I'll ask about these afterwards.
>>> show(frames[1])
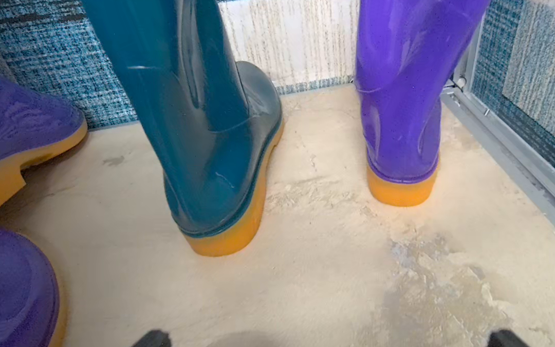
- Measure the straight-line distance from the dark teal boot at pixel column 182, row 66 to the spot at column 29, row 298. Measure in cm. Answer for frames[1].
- 17.2 cm.
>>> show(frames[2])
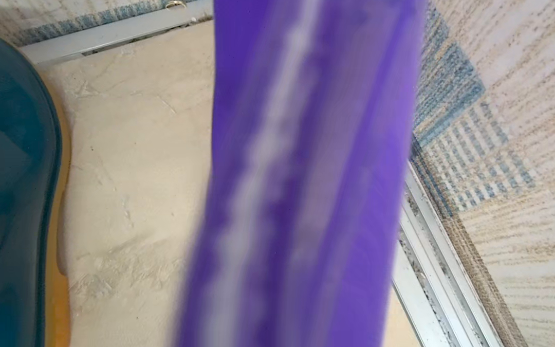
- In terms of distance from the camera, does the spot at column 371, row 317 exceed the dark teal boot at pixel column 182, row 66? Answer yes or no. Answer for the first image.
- Yes.
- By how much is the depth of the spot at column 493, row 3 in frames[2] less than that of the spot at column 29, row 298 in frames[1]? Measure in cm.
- 5.4 cm.
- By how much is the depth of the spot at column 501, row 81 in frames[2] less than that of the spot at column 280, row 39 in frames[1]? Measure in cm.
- 24.4 cm.
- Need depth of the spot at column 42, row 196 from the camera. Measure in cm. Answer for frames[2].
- 25.7 cm.
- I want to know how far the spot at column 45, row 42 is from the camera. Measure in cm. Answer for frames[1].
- 44.3 cm.
